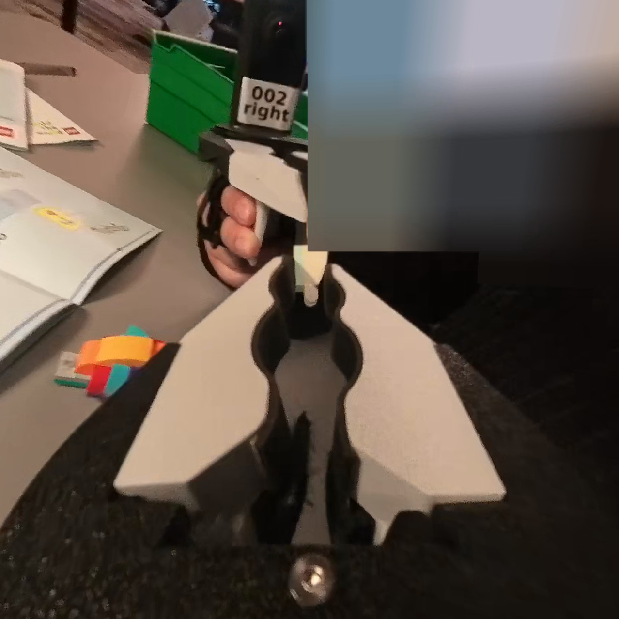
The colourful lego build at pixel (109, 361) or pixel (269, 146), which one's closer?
The colourful lego build at pixel (109, 361)

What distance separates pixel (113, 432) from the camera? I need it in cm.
7.3 centimeters

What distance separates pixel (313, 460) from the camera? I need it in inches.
9.3 inches

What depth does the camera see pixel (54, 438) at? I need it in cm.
18.1 centimeters

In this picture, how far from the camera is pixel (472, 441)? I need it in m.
0.072 meters

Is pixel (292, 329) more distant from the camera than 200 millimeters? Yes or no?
Yes

